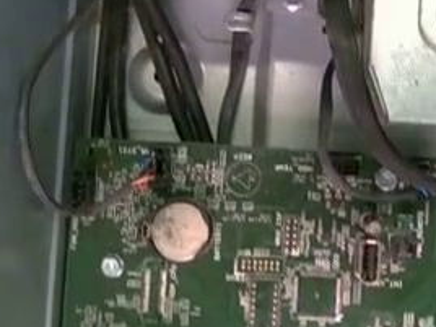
**To grasp the coin battery at <179, 229>, what opening width is needed in centimetres? Use a full sentence.**
Edge to edge, the coin battery at <179, 229> spans 2.2 cm.

**At what distance from the camera does the coin battery at <179, 229> appear in centimetres? Use a full sentence.**
Along the camera's viewing axis, the coin battery at <179, 229> is 22.1 cm out.

